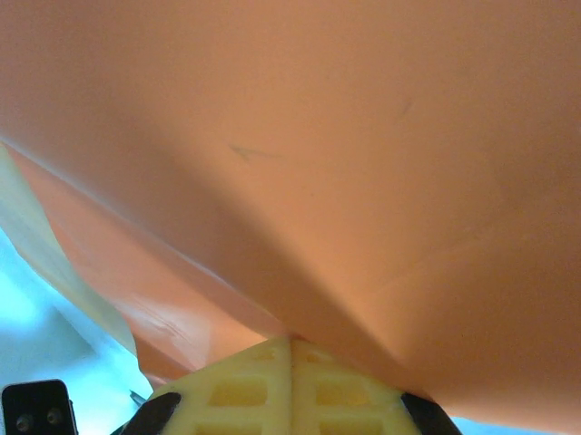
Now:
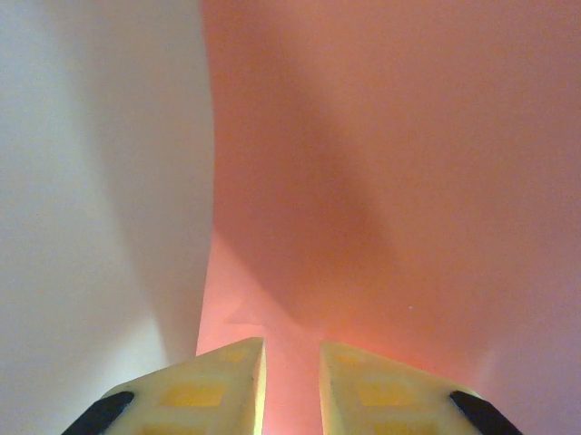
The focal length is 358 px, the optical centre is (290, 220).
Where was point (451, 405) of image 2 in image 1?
on the gripper
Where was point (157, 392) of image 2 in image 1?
on the gripper
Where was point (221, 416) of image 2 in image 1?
on the gripper
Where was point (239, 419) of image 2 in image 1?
on the gripper
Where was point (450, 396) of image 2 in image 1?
on the gripper
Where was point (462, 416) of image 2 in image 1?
on the gripper
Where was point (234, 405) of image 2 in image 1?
on the gripper
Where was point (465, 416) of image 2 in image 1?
on the gripper
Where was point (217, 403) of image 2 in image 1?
on the gripper
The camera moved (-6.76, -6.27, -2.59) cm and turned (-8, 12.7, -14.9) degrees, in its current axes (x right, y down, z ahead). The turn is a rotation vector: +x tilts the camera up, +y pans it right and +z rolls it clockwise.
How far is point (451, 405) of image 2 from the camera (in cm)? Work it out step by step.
In image 1: it moves with the camera, so can't triangulate
Depth by eye ≈ 6.0 cm
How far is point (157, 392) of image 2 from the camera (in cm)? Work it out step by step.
In image 1: it moves with the camera, so can't triangulate
Depth by eye ≈ 6.5 cm
